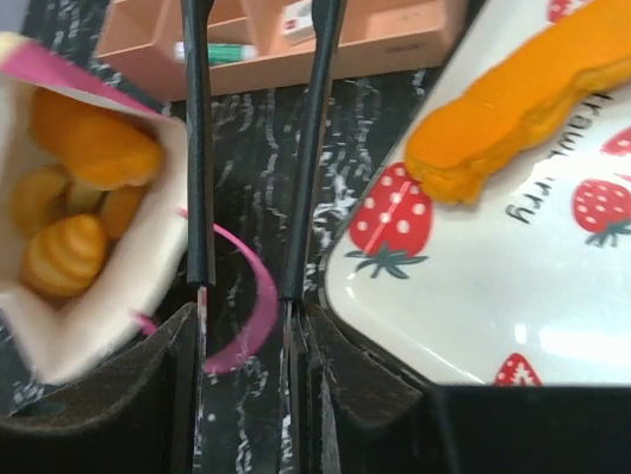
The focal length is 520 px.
**Question:** If the ridged croissant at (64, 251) slid a bit rightward in the camera's view, would the room between it and the gripper become smaller or larger?
**Answer:** Smaller.

**Question:** If a grasp were aimed at the exact centre of this view, on which side of the ridged croissant would the gripper close, right or left?
**Answer:** Right.

